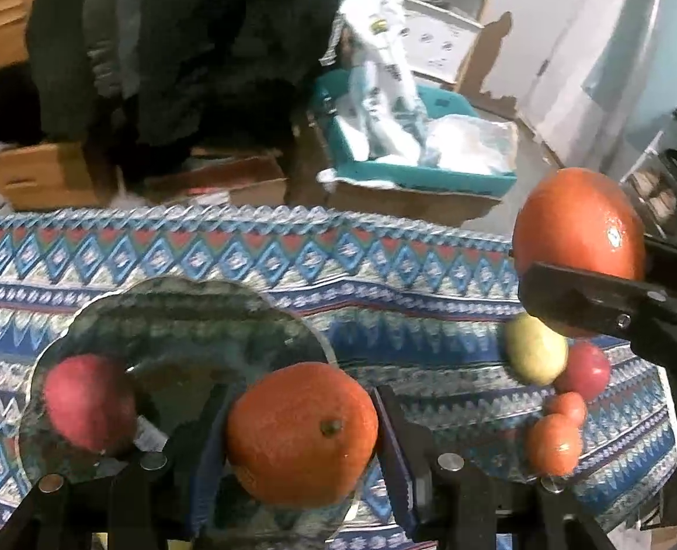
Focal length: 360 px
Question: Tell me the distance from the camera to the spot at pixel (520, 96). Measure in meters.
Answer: roughly 1.622 m

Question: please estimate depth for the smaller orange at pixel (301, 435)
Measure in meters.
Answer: roughly 0.082 m

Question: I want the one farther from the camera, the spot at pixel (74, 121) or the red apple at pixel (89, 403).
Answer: the spot at pixel (74, 121)

